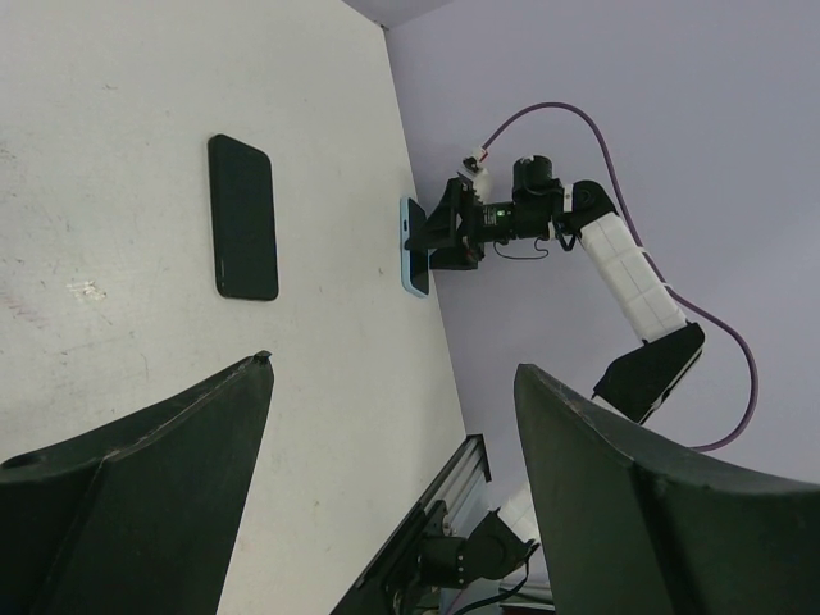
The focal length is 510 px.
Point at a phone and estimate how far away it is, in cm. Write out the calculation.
Pixel: (414, 262)
Opposite edges: (412, 198), (416, 294)
Size in pixels = √((416 - 412)² + (294 - 198)²) = 96 px
True size ≈ 15.4 cm
Depth = focal length · true size / size in pixels = 510 · 15.4 / 96 = 81.8 cm
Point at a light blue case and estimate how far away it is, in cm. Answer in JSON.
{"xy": [411, 288], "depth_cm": 75.2}
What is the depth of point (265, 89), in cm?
52.0
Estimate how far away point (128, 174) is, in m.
0.364
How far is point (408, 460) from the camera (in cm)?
68.3
